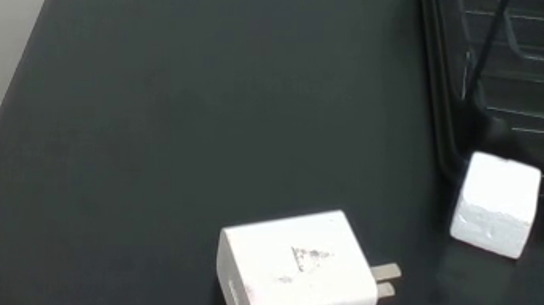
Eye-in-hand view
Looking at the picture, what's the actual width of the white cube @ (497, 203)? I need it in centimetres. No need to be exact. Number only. 3
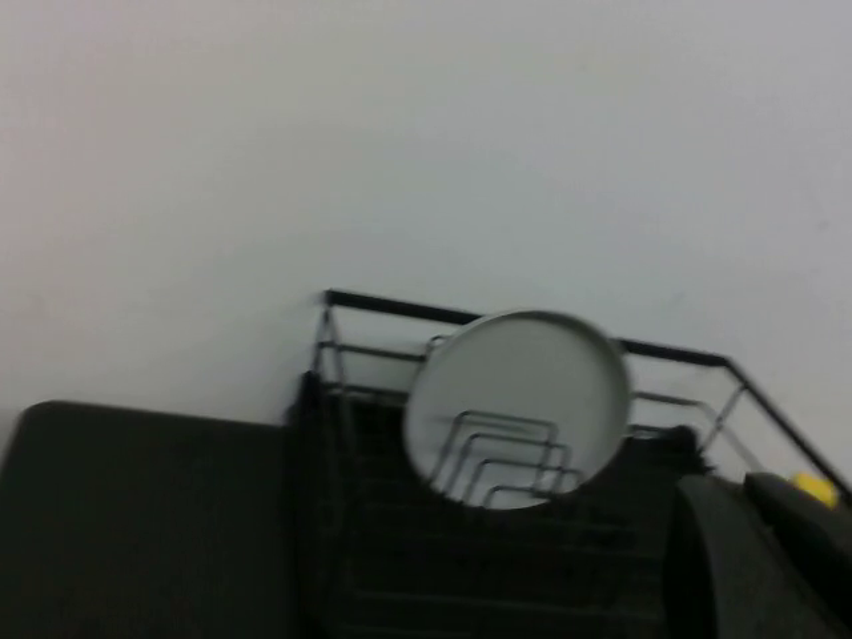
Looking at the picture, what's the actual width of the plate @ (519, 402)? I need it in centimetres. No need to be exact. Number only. 19
